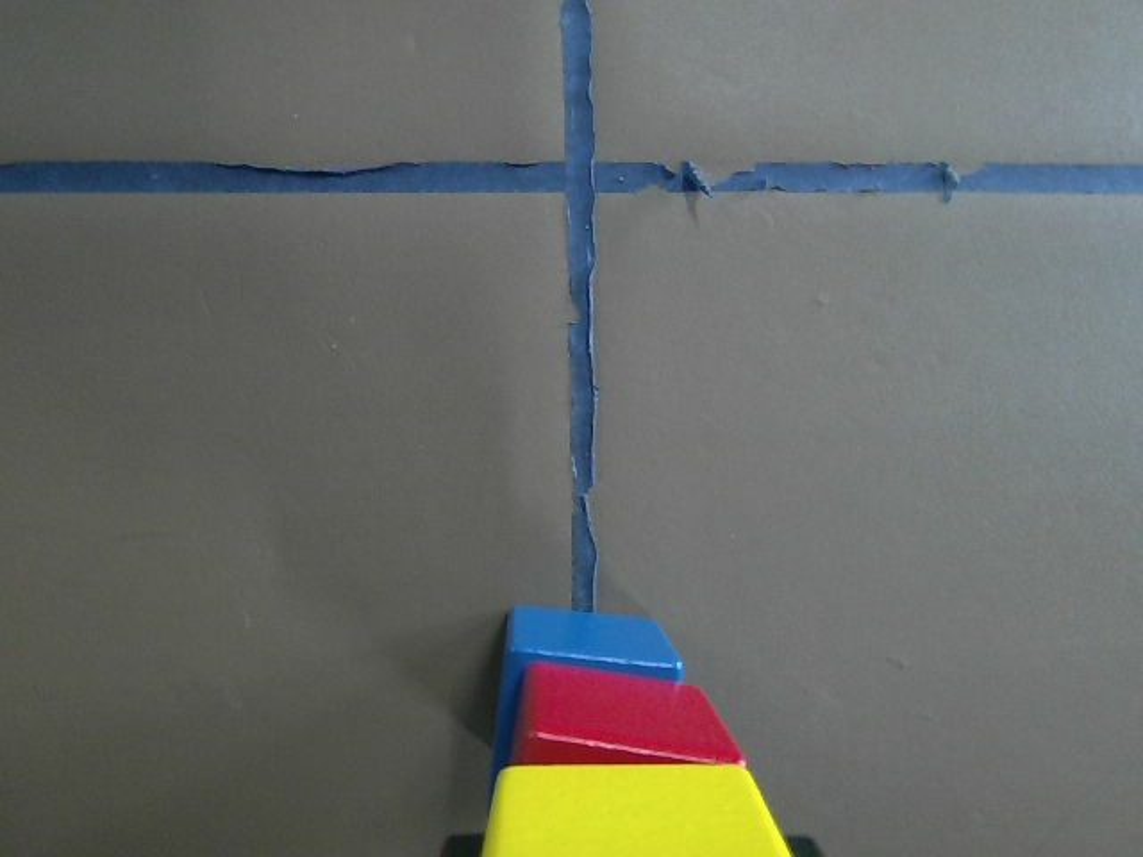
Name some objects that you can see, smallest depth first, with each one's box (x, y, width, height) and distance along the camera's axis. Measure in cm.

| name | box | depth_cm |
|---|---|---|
| red block | [513, 662, 234, 104] | 19.5 |
| blue block | [491, 607, 193, 179] | 24.4 |

